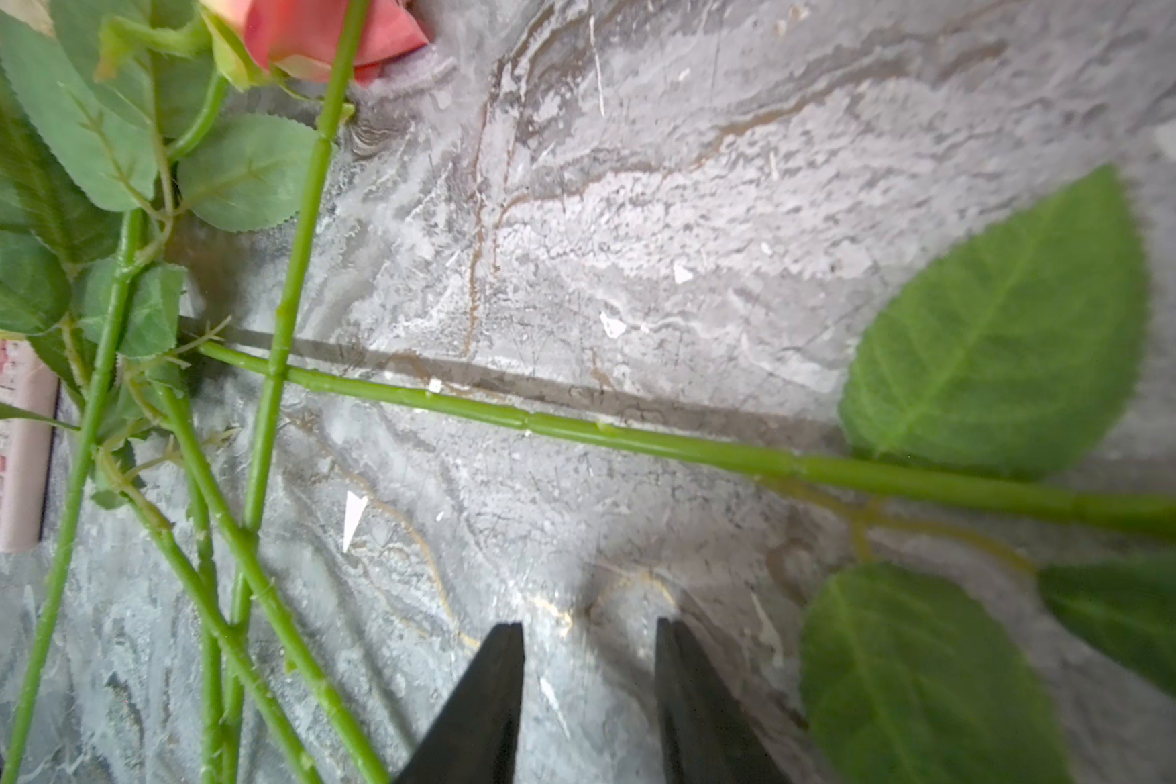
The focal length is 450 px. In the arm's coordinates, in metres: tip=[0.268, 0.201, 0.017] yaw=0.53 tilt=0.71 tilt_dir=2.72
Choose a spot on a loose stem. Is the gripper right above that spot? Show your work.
Loose stem: pixel (603, 432)
Where the gripper would land: (617, 627)
Gap right in the picture ≈ 0.000 m
Gap up in the picture ≈ 0.042 m
Picture right, in the arm's axes = (cos(yaw), sin(yaw)) = (cos(0.53), sin(0.53)) = (0.863, 0.506)
Picture up, in the arm's axes = (-sin(yaw), cos(yaw)) = (-0.506, 0.863)
Move = gap right × picture right + gap up × picture up = 0.000 × (0.863, 0.506) + 0.042 × (-0.506, 0.863) = (-0.021, 0.036) m
Goal = tip + move = (0.268, 0.201) + (-0.021, 0.036) = (0.247, 0.237) m
Length of the move = √((-0.021)² + 0.036²) = 0.042 m
Lined up (within 0.02 m)? 0.042 ≥ 0.02, so no
